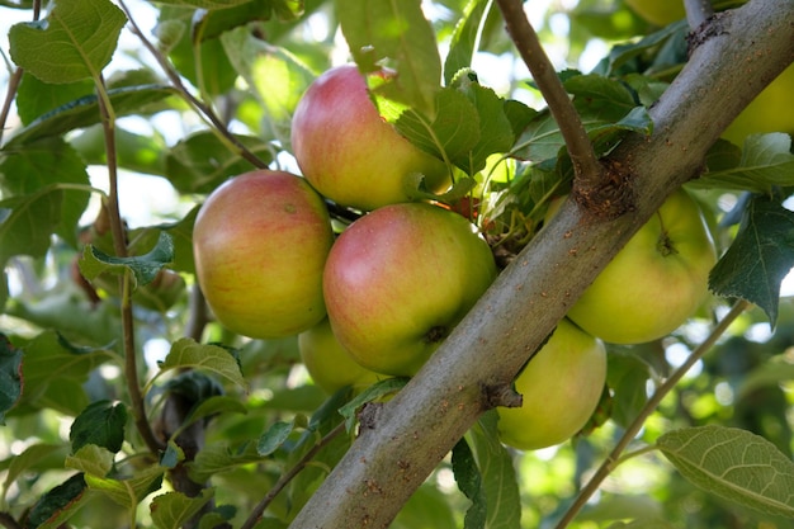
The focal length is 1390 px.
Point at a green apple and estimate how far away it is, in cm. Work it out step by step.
Position in the image: (403, 283)
Opposite edges: (346, 349), (462, 217)
Apparent size = sqrt((462 - 346)^2 + (349 - 217)^2) = 176 px
True size ≈ 7.7 cm
Distance = focal length * true size / apparent size = 1390 * 7.7 / 176 = 60.8 cm
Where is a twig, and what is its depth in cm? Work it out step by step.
Position in the image: (126, 278)
Opposite edges: (100, 75), (151, 450)
Apparent size = sqrt((151 - 100)^2 + (450 - 75)^2) = 378 px
True size ≈ 18.5 cm
Distance = focal length * true size / apparent size = 1390 * 18.5 / 378 = 68.0 cm
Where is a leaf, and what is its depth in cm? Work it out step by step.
Position in the image: (91, 112)
Opposite edges: (10, 138), (175, 89)
Apparent size = sqrt((175 - 10)^2 + (138 - 89)^2) = 172 px
True size ≈ 8.8 cm
Distance = focal length * true size / apparent size = 1390 * 8.8 / 172 = 71.1 cm
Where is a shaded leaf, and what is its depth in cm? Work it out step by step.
Position in the image: (128, 264)
Opposite edges: (80, 267), (173, 258)
Apparent size = sqrt((173 - 80)^2 + (267 - 258)^2) = 93 px
True size ≈ 3.9 cm
Distance = focal length * true size / apparent size = 1390 * 3.9 / 93 = 58.3 cm
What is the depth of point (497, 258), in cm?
63.9
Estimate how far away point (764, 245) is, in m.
0.625
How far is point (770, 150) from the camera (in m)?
0.613
